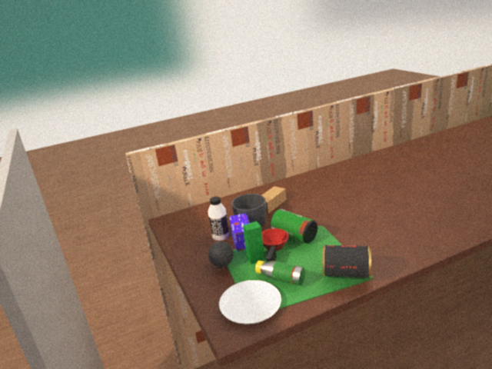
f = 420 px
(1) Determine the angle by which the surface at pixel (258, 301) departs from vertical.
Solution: about 90 deg
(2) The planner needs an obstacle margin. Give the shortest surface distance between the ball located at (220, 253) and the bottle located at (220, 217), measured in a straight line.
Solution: about 90 millimetres
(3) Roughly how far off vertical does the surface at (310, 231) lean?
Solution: about 1 deg
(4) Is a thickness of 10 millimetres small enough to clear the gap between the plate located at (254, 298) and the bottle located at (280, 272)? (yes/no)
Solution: yes
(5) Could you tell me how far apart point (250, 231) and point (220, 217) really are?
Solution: about 162 millimetres
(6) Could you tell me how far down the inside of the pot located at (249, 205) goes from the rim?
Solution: about 65 millimetres
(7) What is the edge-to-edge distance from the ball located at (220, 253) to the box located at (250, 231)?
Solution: about 34 millimetres
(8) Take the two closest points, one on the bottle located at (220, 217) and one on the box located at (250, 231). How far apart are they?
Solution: about 128 millimetres
